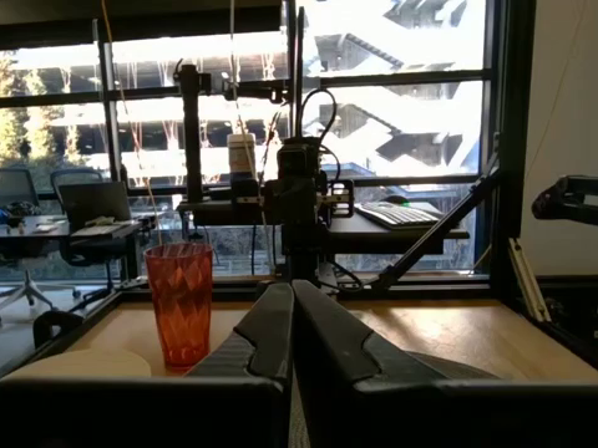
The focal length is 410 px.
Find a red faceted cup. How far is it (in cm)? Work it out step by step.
Location: (178, 261)
Edge pixels: (178, 244), (178, 368)
Size in pixels = 368 - 244 = 124 px
True size ≈ 16.5 cm
Depth = focal length × true size / size in pixels = 410 × 16.5 / 124 = 54.6 cm
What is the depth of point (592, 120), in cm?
134.2
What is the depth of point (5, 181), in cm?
332.6
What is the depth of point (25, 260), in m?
3.088
